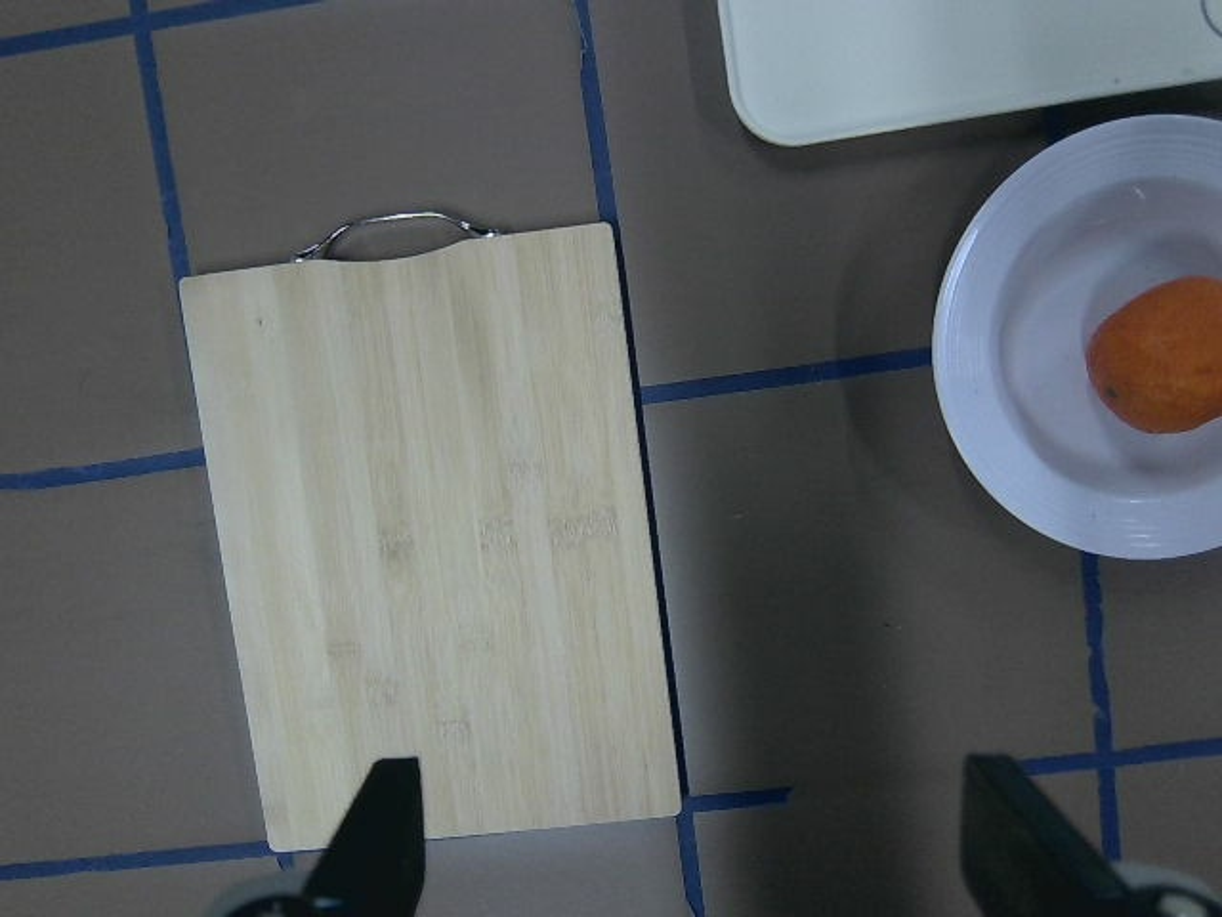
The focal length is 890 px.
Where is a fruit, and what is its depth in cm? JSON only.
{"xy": [1156, 352], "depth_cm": 41.4}
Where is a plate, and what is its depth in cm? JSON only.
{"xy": [1114, 214], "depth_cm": 45.3}
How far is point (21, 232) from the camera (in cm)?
49.6
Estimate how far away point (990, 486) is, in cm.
45.5
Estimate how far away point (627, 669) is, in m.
0.491
